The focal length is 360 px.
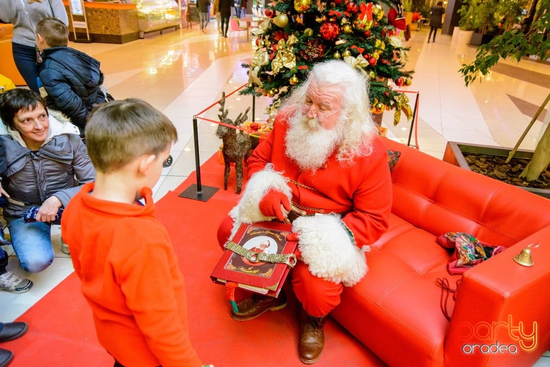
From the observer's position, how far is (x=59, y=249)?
2.68m

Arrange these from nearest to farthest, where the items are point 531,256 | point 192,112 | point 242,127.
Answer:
point 531,256 < point 242,127 < point 192,112

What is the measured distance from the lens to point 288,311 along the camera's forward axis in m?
2.23

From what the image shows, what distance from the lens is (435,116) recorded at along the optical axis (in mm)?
6168

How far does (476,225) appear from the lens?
2205 millimetres

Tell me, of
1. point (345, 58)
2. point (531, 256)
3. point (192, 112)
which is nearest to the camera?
point (531, 256)

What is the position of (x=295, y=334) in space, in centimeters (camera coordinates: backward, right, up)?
(-208, 12, -86)

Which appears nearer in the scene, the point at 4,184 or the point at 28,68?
the point at 4,184

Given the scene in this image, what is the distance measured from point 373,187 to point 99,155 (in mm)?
1370

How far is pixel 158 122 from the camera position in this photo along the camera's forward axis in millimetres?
1038

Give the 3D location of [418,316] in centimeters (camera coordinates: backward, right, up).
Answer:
(-169, 67, -62)

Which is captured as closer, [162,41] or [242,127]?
[242,127]

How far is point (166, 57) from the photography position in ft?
32.7

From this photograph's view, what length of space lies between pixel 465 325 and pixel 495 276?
243mm

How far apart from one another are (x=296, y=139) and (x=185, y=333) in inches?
48.6

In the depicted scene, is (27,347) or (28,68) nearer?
(27,347)

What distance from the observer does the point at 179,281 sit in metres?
1.15

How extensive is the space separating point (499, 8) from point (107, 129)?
1511 cm

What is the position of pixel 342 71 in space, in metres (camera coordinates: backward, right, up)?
(-1.91, 0.36, 0.59)

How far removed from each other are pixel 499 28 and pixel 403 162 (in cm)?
1477

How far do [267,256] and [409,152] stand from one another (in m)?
1.38

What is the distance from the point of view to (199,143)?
188 inches

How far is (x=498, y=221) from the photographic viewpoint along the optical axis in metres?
2.10
